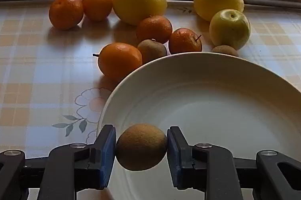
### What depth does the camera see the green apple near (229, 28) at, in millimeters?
302 millimeters

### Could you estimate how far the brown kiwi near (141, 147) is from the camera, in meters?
0.136 meters

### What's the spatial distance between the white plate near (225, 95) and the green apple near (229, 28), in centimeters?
7.7 centimeters

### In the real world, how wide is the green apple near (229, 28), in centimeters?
4.6 centimeters

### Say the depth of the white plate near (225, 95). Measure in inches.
10.6 inches

